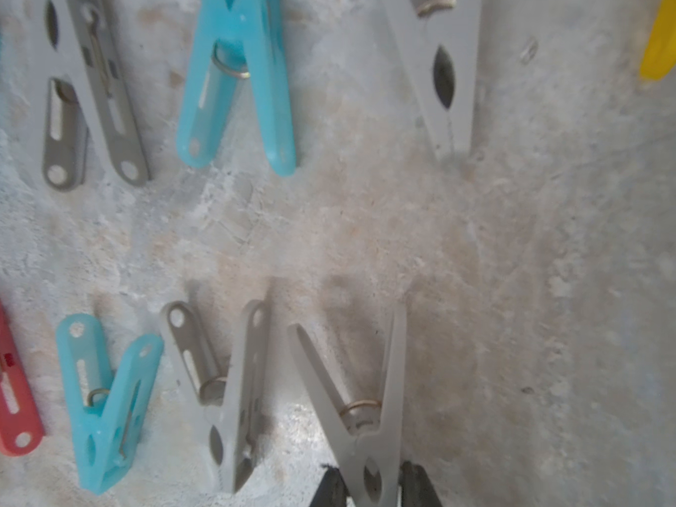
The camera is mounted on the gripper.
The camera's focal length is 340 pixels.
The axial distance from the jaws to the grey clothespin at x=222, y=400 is 0.6 inches.
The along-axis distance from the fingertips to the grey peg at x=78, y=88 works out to 1.7 inches.
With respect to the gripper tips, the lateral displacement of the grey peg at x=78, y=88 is 3.2 inches to the left.
